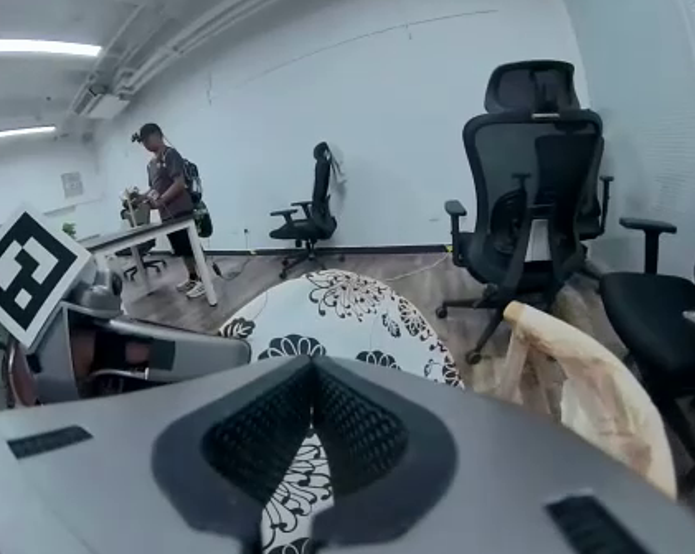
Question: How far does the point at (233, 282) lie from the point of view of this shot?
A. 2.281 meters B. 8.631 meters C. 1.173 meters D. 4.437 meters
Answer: A

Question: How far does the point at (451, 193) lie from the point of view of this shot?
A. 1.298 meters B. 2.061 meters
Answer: B

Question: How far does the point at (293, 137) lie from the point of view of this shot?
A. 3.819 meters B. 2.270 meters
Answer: B

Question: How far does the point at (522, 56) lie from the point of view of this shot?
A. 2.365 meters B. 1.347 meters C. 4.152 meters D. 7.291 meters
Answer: B

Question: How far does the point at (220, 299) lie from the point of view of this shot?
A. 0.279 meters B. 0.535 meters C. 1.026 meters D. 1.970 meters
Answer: D

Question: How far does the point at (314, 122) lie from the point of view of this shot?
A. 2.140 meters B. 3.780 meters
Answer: A

